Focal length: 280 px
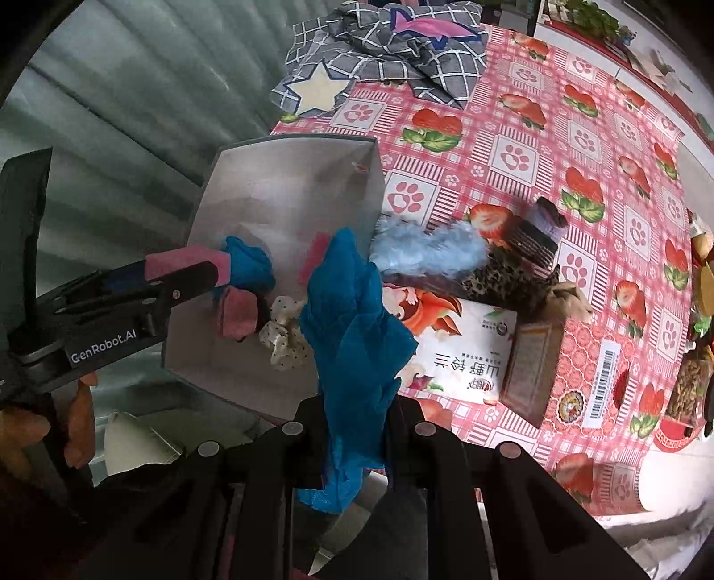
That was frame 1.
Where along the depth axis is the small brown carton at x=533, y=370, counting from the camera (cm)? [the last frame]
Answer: 17.4
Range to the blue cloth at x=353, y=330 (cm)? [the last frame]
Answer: 9.5
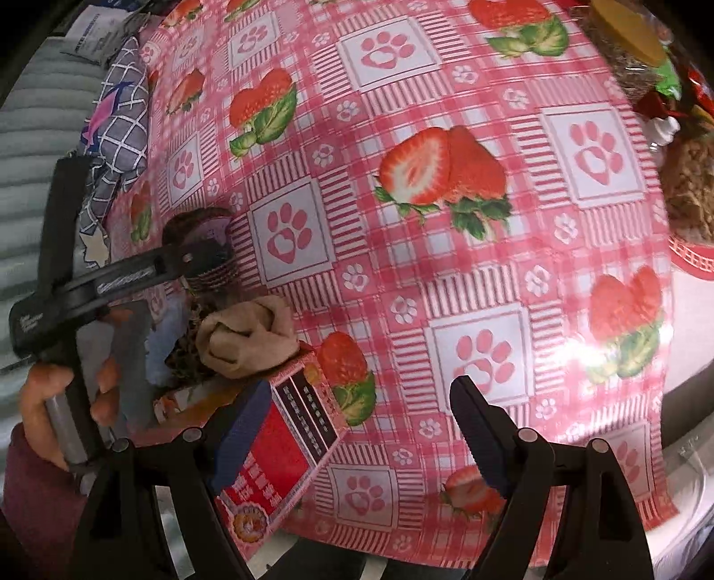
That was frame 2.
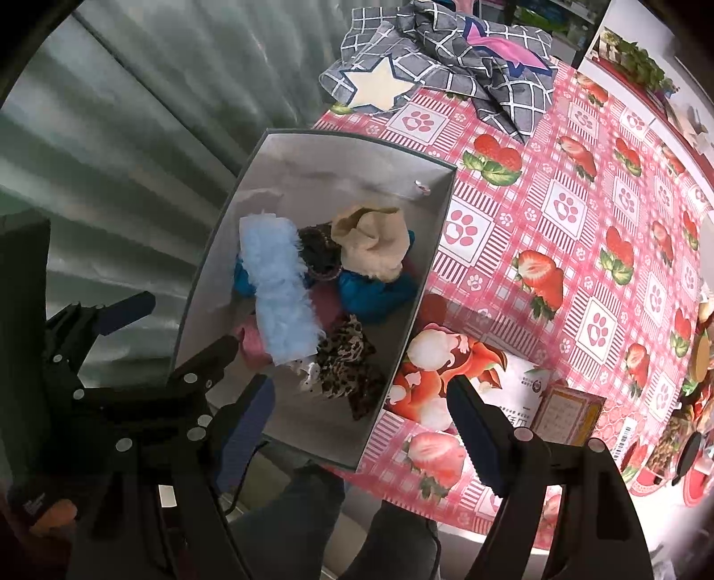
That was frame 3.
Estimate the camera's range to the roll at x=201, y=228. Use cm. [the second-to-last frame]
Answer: 18.2
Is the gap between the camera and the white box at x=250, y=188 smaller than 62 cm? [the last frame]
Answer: yes
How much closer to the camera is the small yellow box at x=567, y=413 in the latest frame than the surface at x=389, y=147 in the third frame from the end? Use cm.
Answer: 16.5
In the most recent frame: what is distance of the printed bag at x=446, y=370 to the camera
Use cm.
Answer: 22.9
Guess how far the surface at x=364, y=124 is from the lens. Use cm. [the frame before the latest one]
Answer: 16.9
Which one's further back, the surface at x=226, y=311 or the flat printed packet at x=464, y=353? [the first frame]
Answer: surface at x=226, y=311
